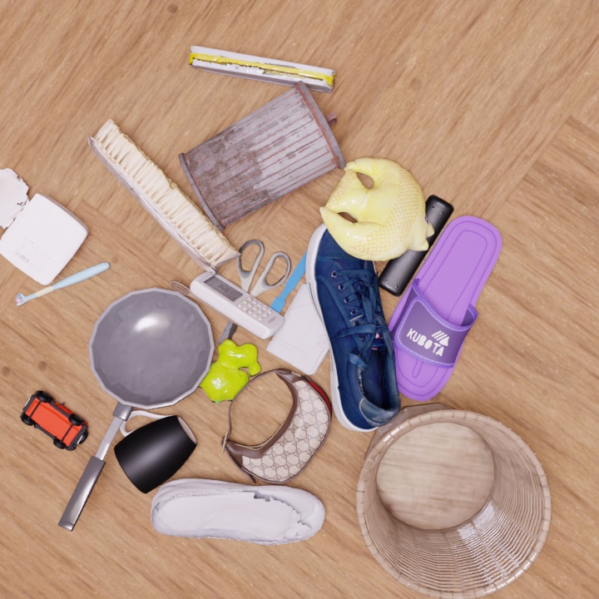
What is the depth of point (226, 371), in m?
1.087
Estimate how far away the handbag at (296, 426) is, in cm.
108.5
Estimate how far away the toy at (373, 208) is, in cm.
104.1
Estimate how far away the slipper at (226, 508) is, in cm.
108.5
